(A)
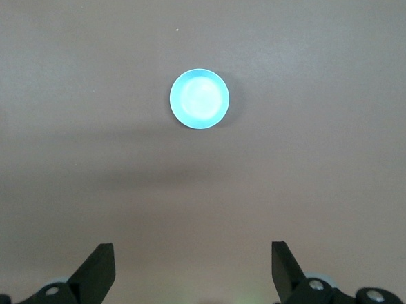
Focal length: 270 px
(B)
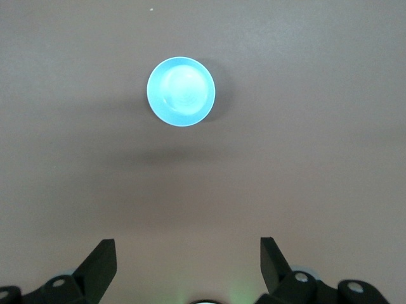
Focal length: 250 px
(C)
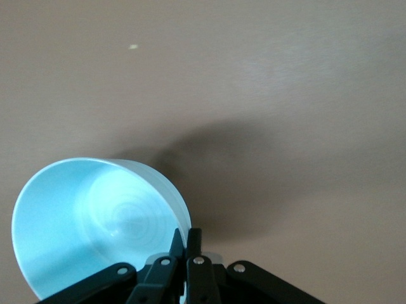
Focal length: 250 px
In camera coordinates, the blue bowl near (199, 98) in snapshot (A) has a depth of 58 centimeters.
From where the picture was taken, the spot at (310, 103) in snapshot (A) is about 56 centimeters away.
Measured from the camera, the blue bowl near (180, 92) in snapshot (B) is 47 centimeters away.
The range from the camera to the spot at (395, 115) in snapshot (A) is 55 centimeters.
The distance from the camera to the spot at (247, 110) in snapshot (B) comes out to 47 centimeters.
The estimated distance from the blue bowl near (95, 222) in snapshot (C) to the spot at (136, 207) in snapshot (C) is 4 centimeters.
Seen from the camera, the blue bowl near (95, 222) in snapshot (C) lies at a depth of 21 centimeters.
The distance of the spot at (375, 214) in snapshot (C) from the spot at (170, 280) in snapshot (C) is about 21 centimeters.
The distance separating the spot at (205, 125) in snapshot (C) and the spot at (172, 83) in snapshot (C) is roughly 5 centimeters.
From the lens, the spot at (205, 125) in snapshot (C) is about 22 centimeters away.
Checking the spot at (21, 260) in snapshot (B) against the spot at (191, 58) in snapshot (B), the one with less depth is the spot at (191, 58) in snapshot (B).
